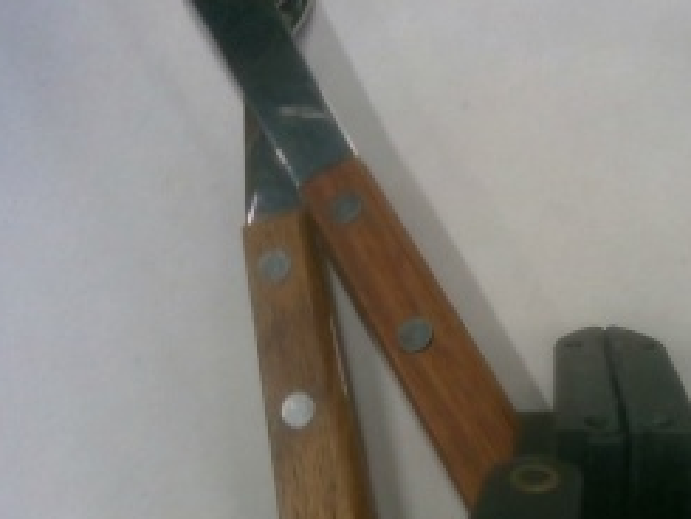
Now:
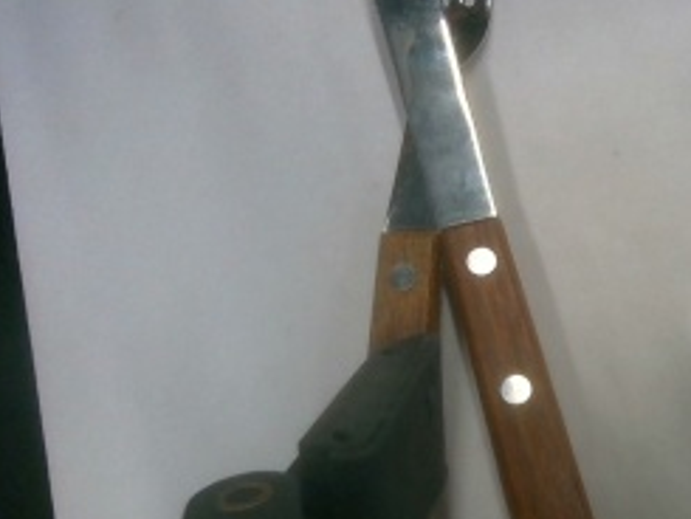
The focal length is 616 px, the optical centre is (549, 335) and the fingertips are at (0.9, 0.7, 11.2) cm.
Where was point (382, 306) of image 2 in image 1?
[260, 302]
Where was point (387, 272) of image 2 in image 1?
[257, 264]
